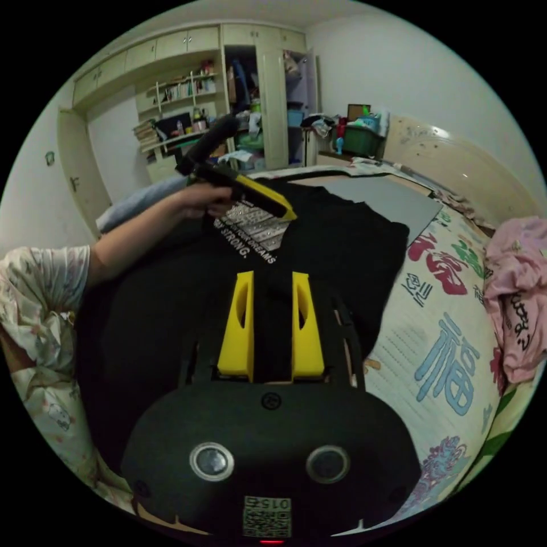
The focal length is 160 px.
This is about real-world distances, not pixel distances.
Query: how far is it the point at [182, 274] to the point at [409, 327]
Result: 459 mm
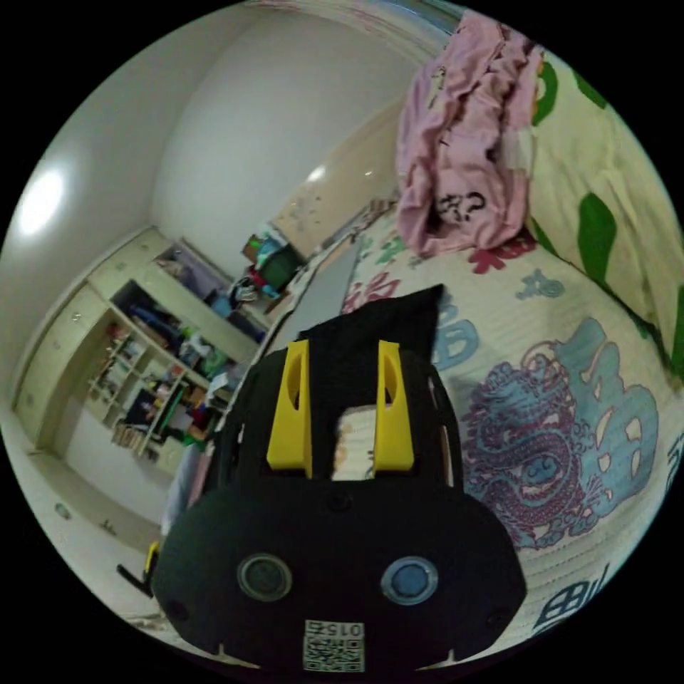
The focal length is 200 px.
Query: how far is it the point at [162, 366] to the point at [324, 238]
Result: 3911 mm
